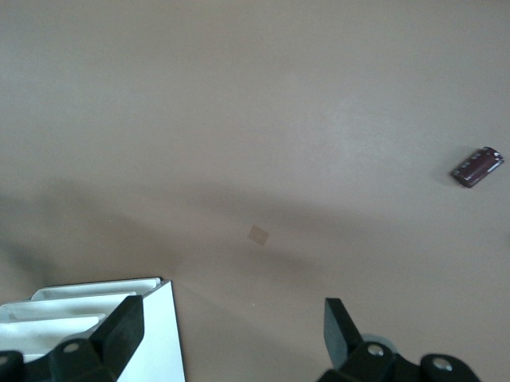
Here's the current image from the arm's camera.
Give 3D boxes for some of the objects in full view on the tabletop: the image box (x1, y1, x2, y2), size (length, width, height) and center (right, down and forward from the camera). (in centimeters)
- dark brown capacitor: [451, 146, 504, 188], [5.5, 2.9, 2.5], [29.2, -3.2, 40.4] cm

